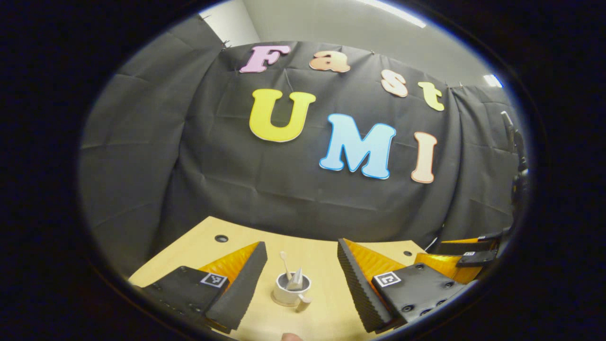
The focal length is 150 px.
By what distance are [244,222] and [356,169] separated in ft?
2.424

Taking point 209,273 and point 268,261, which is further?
point 268,261

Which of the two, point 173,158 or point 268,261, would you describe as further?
point 173,158

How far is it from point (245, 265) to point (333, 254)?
63.1 centimetres

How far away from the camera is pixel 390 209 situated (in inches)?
31.24

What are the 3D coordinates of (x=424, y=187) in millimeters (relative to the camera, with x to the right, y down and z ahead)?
(803, 99, 760)

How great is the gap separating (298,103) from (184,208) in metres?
1.085

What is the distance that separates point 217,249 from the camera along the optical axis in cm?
45.0

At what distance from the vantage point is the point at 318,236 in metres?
0.831

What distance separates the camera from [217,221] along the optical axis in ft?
2.163

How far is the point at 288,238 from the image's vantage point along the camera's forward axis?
67.4 centimetres

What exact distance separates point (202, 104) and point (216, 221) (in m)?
0.868

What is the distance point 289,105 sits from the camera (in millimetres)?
789

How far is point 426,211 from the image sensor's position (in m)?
0.781

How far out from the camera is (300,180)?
803mm

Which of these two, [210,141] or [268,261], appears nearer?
[268,261]

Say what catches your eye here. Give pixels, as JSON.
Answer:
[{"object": "toothpaste tube", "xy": [296, 279]}, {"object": "wooden desktop", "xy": [312, 317]}]

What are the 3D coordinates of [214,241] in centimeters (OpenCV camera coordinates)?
(-36.9, 31.7, 49.4)
